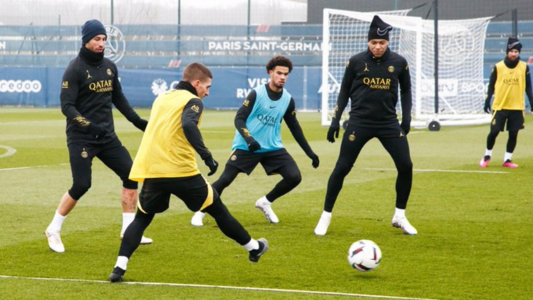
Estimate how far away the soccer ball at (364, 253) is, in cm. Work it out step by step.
Edges: (347, 255), (382, 255)
Real span ≈ 27.3 cm
Span in pixels = 382 - 347 = 35 px
Focal length ≈ 1840 px
Depth = focal length × real span / span in pixels = 1840 × 27.3 / 35 = 1435.2 cm
